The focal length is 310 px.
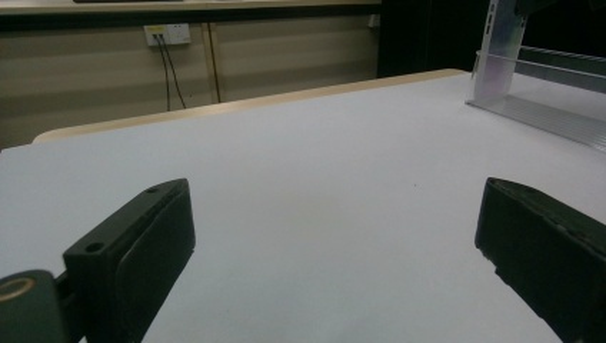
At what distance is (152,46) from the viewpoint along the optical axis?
1257 mm

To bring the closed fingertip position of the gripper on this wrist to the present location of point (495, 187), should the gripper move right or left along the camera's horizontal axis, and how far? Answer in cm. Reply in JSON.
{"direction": "right", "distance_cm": 4.4}

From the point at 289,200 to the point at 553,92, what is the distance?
33.2cm

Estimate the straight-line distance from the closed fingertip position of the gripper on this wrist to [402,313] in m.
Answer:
0.105

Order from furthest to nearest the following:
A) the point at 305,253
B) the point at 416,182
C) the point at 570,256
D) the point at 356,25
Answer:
the point at 356,25 → the point at 416,182 → the point at 305,253 → the point at 570,256

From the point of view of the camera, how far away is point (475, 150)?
33.2 cm

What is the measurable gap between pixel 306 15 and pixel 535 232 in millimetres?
1377

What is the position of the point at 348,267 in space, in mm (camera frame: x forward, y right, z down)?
(201, 29, 62)

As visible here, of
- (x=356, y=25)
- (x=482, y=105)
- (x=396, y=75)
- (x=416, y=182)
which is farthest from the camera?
(x=356, y=25)

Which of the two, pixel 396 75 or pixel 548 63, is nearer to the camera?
pixel 548 63

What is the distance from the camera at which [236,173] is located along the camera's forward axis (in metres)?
0.292

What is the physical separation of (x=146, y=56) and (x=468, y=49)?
4.264ft

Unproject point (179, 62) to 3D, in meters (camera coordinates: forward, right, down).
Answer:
(1.340, -0.539, -0.476)

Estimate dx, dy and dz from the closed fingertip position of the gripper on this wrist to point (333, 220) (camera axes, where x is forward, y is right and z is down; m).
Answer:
(0.124, 0.014, 0.030)

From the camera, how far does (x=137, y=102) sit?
4.346ft

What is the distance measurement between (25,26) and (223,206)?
1282 mm

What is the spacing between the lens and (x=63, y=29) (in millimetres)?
1090

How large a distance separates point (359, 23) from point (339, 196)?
1.692 metres

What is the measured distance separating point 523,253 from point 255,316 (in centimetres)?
14.0

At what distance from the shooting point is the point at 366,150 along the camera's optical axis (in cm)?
33.1

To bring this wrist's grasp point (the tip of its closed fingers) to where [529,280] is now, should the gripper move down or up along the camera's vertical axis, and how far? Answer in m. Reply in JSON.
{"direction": "down", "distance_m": 0.019}

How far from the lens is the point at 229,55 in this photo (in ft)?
4.729

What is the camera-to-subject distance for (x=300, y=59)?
64.68 inches

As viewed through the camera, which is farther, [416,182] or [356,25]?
[356,25]

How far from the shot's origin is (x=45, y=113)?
117.5 cm

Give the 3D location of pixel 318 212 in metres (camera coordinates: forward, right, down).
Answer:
(0.246, 0.011, 0.032)
